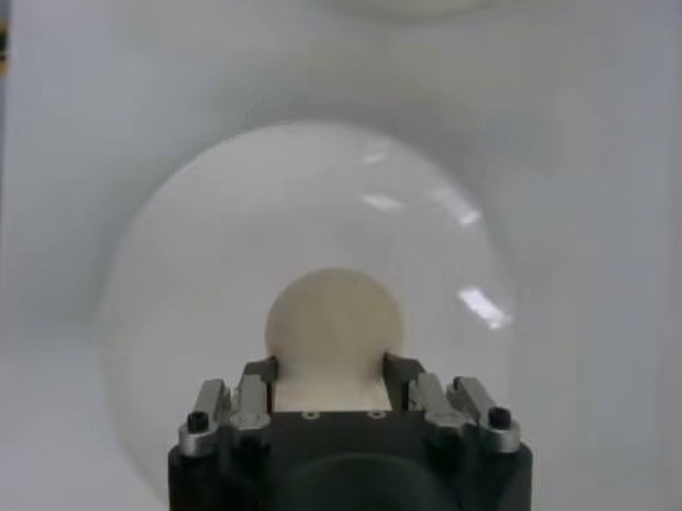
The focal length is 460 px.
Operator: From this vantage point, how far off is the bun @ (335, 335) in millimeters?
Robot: 234
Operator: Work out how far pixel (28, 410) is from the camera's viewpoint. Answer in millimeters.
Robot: 294
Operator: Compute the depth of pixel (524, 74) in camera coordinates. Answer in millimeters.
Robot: 415
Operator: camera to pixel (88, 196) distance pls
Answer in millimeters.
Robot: 307
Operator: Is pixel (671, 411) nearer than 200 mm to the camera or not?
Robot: Nope
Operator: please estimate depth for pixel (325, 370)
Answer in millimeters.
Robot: 231
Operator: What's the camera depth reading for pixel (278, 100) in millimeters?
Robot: 348
